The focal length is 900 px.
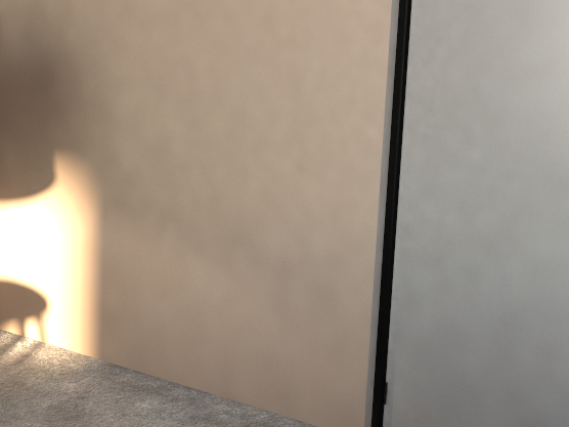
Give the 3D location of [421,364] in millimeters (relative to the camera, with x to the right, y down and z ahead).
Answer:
(361, 396, 2376)

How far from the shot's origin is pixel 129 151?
9.05 feet

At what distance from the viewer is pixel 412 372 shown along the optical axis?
2.39 meters

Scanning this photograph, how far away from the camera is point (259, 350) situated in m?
2.60

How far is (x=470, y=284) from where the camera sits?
226cm

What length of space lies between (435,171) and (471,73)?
0.27 m

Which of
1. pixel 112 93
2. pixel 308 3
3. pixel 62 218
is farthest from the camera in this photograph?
pixel 62 218

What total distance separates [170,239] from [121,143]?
33 cm

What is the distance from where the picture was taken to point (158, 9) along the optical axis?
8.60ft

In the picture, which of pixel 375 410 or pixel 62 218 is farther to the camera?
pixel 62 218

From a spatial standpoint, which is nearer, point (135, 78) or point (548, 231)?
point (548, 231)

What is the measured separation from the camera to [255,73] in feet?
8.09

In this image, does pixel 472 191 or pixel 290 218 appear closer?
pixel 472 191

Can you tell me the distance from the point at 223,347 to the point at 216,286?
0.60 feet

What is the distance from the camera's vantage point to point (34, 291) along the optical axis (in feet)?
10.1

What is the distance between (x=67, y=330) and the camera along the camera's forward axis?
9.91ft

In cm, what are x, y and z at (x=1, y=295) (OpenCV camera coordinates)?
(-96, 28, 317)

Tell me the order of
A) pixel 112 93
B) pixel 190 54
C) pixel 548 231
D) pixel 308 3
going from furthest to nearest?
pixel 112 93 → pixel 190 54 → pixel 308 3 → pixel 548 231

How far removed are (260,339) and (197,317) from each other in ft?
0.75

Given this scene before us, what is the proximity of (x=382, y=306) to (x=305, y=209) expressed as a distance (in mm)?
332

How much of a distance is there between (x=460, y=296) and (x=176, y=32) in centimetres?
110

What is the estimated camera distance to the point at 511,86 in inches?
83.7

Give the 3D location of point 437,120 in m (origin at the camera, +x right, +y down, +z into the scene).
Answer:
(0.39, -0.24, 2.25)
